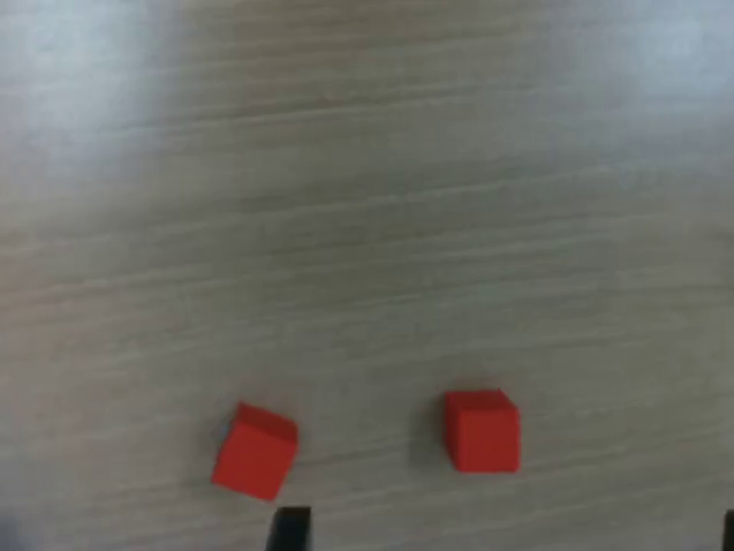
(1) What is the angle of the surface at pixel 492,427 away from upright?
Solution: 86°
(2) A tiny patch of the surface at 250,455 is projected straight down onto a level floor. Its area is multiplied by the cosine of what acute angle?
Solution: 7°
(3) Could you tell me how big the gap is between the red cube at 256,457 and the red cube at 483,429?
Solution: 61mm
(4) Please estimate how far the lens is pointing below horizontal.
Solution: 80°
